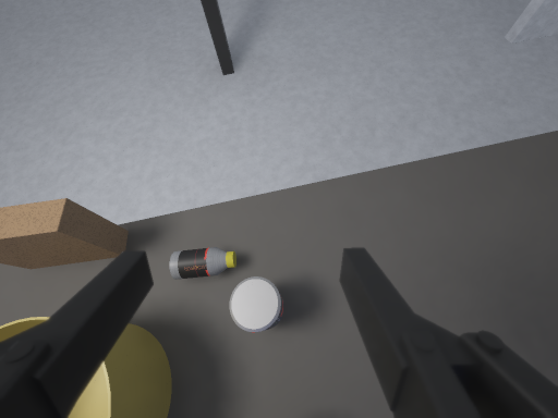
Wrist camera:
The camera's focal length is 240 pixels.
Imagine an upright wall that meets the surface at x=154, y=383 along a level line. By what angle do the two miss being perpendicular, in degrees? 87
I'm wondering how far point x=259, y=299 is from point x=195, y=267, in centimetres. 15.2
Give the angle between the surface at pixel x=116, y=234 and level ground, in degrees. 90
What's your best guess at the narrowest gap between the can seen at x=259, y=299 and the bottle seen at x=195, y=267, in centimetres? 4.9
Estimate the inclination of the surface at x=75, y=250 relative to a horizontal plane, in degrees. 90
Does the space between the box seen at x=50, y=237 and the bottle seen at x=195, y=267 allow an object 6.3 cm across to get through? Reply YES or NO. YES
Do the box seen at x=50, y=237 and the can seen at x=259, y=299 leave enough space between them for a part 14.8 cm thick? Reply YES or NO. YES
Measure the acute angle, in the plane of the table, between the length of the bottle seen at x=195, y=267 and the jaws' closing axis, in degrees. 4
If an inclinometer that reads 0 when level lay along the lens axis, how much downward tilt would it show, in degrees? 65
